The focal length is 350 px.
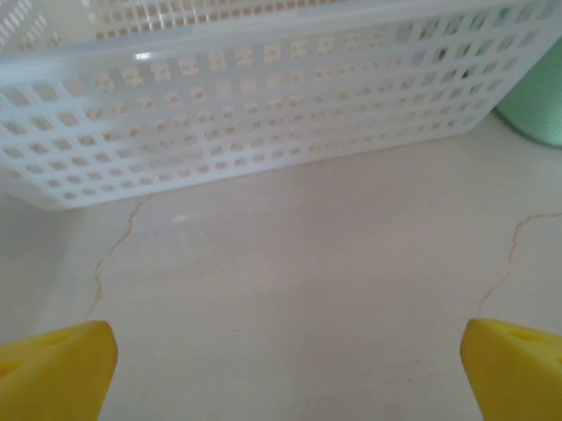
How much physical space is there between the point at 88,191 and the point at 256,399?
0.450ft

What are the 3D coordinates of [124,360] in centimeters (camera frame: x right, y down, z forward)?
(-6.9, 6.6, 15.0)

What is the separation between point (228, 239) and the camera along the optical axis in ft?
0.612

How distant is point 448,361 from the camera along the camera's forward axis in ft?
0.461

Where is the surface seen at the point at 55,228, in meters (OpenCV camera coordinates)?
(-0.132, 0.011, 0.200)

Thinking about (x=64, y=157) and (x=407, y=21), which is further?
(x=64, y=157)

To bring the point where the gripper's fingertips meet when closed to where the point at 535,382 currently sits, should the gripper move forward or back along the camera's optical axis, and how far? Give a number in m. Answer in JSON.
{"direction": "back", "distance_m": 0.026}

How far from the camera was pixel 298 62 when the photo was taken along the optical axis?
12.9 centimetres

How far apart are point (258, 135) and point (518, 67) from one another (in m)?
0.130

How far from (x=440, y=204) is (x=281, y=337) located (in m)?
0.113

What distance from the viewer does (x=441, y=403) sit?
13.2 cm

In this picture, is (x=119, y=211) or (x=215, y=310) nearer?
(x=215, y=310)

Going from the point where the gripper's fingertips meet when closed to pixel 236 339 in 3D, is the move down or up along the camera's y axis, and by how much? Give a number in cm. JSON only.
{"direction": "down", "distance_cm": 2.3}

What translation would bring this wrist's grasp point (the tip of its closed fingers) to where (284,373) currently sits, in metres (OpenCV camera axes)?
(0.000, 0.033, 0.049)

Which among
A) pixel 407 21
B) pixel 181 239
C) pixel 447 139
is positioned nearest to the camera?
pixel 407 21

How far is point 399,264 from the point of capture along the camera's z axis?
17.0cm

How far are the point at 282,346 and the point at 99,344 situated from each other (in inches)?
3.19

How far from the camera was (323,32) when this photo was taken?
117 millimetres

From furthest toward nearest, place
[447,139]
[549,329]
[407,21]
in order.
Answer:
[447,139]
[549,329]
[407,21]

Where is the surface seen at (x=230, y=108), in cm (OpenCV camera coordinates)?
(-2.2, -4.3, 14.7)

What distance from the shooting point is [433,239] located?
177 millimetres

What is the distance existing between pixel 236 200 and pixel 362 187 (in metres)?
0.074

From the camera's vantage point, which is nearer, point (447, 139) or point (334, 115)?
point (334, 115)

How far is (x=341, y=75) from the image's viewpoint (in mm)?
142

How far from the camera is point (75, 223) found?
201mm

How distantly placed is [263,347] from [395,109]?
13.2 cm

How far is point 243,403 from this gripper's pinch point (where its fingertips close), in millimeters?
63
